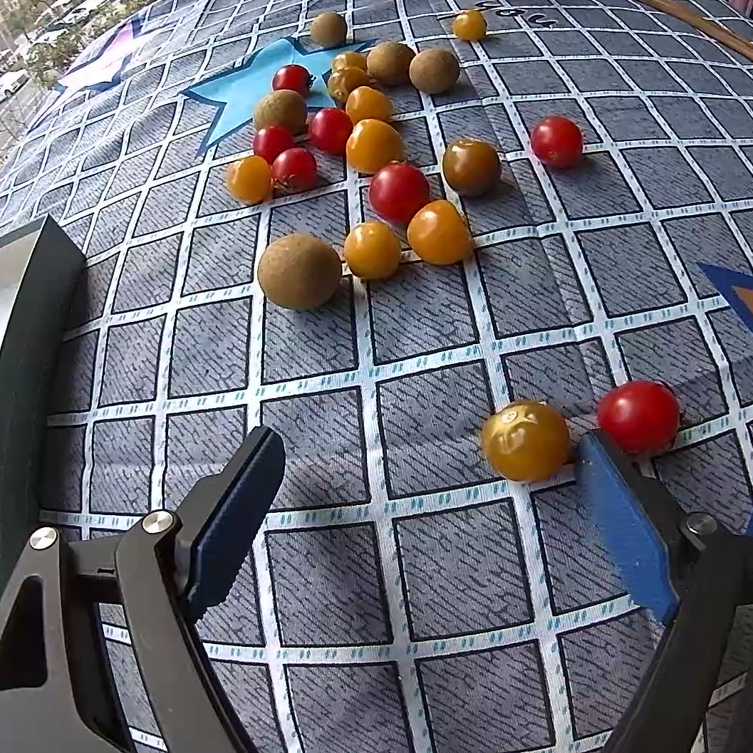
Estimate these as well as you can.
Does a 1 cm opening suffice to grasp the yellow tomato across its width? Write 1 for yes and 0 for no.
0
